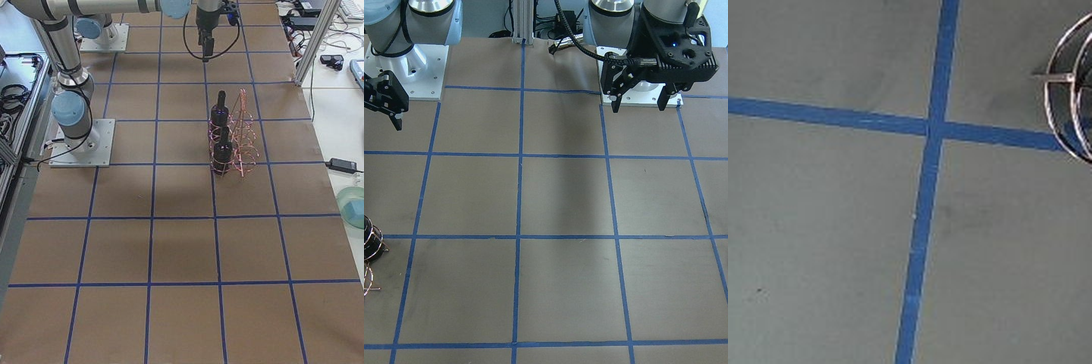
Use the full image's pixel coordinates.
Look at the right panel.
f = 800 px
The range from the camera to the spot at (x=772, y=7) is 459 millimetres.
Measured from the camera, the spot at (x=988, y=329) is 489 millimetres away.
Relative to the camera, the spot at (x=892, y=131) sits at a depth of 471 millimetres.
distance from the spot at (x=767, y=190) to the spot at (x=772, y=7) is roughly 106 millimetres
In camera coordinates, the spot at (x=1059, y=79) has a depth of 429 millimetres.
distance from the spot at (x=892, y=96) to the spot at (x=875, y=295) is roughly 120 millimetres
